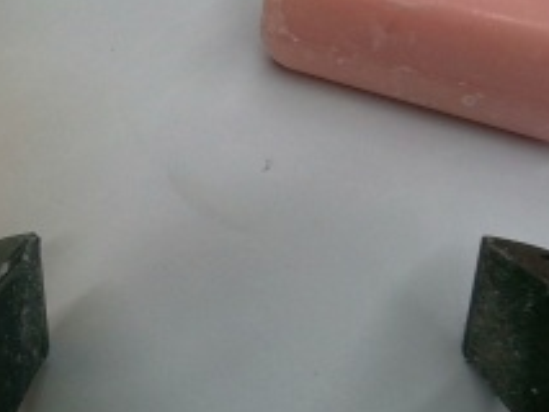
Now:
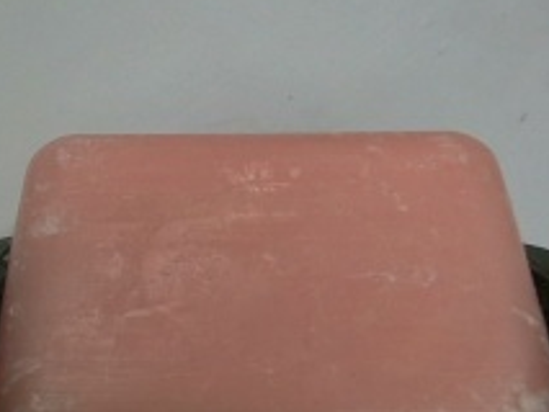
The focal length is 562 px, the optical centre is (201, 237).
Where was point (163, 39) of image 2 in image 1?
out of view
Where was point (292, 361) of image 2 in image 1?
out of view
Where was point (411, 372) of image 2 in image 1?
out of view
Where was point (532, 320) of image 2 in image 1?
out of view
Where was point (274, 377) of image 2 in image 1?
out of view
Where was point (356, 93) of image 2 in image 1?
out of view
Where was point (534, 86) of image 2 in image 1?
out of view
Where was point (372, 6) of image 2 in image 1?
out of view
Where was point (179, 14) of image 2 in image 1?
out of view
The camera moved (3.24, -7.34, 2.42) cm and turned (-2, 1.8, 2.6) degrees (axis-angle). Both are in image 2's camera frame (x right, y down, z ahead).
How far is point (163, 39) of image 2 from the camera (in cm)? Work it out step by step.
Match in image 1: out of view, so can't triangulate
Depth by eye ≈ 15.0 cm
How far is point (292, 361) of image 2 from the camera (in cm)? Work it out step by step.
Match in image 1: out of view, so can't triangulate
Depth by eye ≈ 7.0 cm
